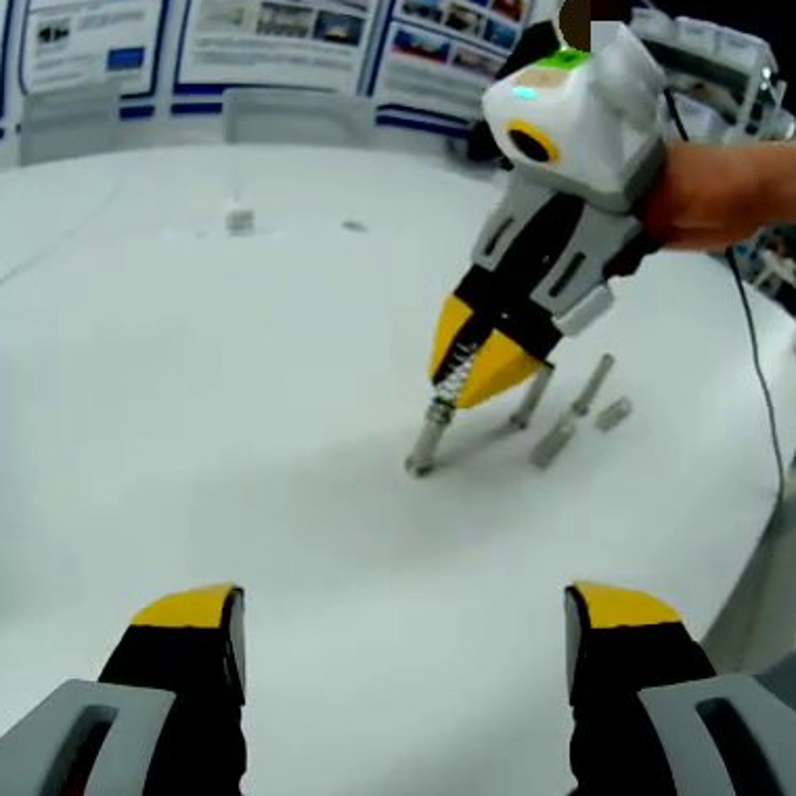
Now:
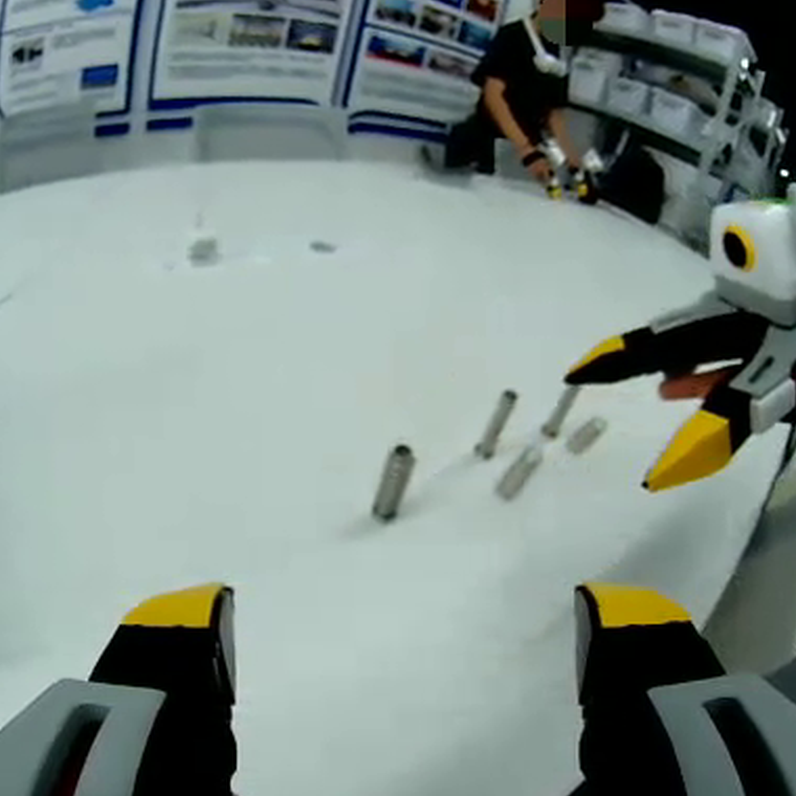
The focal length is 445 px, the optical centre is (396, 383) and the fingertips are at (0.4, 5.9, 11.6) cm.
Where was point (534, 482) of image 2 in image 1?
[564, 456]
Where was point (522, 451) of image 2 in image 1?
[555, 424]
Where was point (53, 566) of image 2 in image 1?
[65, 519]
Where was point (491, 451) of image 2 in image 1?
[526, 422]
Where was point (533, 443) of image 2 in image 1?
[565, 417]
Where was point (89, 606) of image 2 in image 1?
[102, 561]
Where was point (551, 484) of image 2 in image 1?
[581, 460]
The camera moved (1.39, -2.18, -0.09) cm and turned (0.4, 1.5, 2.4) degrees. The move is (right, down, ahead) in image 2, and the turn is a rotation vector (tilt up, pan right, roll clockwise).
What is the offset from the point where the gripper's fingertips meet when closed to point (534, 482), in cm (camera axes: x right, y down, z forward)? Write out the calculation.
In image 1: (564, 456)
Lens distortion: small
With the camera's turn undone = (564, 456) rotated by (-0.4, -1.5, -2.4) degrees = (554, 452)
Disparity in y = 452 - 482 = -30 px
Pixels from centre = 452 - 383 = 69 px
Depth = (focal length × move down - pixels from centre × move ahead) / disparity = (445 × (-2.18) - 69 × (-0.09)) / (-30) = (-970.1 - (-6.21)) / (-30) = -963.89 / (-30) = 32.1 cm
Right of the camera ≈ 10.5 cm
Down from the camera ≈ 7.6 cm
Offset = (right, down, depth) - fingertips = (10.5, 7.6, 32.1) - (0.4, 5.9, 11.6) = (10.1, 1.7, 20.5) cm
Between the fingers? no
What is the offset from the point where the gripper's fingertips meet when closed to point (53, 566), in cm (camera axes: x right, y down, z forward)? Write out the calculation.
In image 1: (65, 519)
Lens distortion: too large to triangulate
Depth by eye ≈ 18.3 cm
Right of the camera ≈ -19.8 cm
Down from the camera ≈ 10.6 cm
Offset = (right, down, depth) - fingertips = (-19.8, 10.6, 18.3) - (0.4, 5.9, 11.6) = (-20.2, 4.7, 6.7) cm
Between the fingers? no
